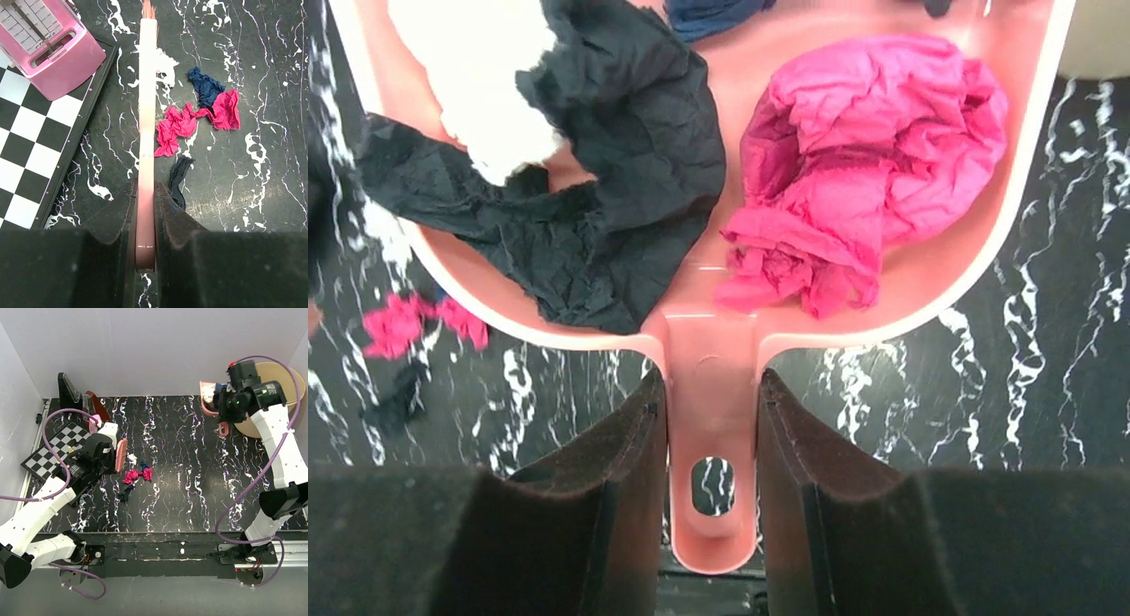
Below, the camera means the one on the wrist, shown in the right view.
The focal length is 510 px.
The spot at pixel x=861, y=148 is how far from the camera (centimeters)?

10.7cm

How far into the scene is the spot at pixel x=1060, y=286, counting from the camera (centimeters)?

40.5cm

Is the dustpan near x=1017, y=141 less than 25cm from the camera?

Yep

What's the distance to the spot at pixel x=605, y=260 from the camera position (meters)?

0.121m

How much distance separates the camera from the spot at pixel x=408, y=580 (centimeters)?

3.0cm

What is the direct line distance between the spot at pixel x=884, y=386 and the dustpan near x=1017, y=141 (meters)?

0.355m

